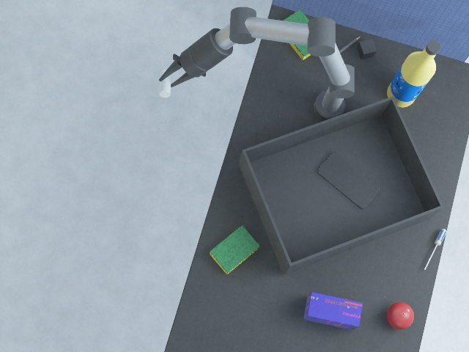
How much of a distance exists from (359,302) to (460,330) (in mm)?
962

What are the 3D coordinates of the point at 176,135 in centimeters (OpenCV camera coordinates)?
(-19.5, -13.8, 308.2)

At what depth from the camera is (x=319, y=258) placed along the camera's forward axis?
2172mm

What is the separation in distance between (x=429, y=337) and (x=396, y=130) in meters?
0.957

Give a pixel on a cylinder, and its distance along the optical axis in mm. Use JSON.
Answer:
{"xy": [165, 86], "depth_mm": 2196}

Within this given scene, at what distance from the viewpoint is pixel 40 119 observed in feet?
10.049

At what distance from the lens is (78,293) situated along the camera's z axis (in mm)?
2913

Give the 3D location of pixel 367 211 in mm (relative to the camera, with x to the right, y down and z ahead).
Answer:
(332, 89, 2272)

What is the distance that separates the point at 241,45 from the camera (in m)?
3.188

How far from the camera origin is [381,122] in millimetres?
2340

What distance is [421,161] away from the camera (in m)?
2.194

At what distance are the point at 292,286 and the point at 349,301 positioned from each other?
15.1 centimetres

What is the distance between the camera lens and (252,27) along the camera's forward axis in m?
2.003

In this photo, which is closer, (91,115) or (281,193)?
(281,193)

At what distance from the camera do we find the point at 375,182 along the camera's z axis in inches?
90.33

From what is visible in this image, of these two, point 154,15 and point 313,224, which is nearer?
point 313,224

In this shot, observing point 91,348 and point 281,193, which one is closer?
point 281,193

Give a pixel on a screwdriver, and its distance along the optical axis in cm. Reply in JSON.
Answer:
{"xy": [437, 243], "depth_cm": 225.0}

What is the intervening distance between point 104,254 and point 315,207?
3.102 ft
